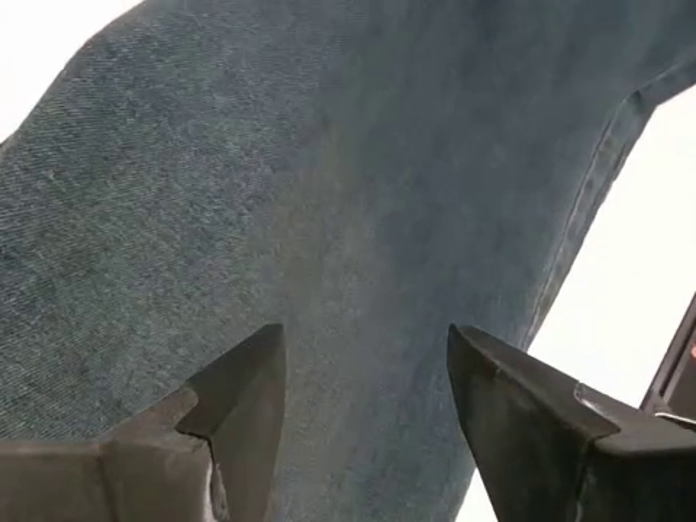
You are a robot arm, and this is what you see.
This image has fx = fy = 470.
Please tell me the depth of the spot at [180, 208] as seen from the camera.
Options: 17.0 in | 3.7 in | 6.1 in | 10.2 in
6.1 in
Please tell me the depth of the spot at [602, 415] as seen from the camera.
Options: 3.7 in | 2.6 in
2.6 in
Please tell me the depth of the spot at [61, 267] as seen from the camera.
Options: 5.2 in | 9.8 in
5.2 in
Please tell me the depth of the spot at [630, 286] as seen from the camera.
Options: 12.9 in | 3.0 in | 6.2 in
12.9 in
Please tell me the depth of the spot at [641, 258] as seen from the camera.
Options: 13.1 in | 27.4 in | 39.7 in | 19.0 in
13.1 in
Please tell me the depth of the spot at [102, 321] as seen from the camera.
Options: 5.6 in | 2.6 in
5.6 in
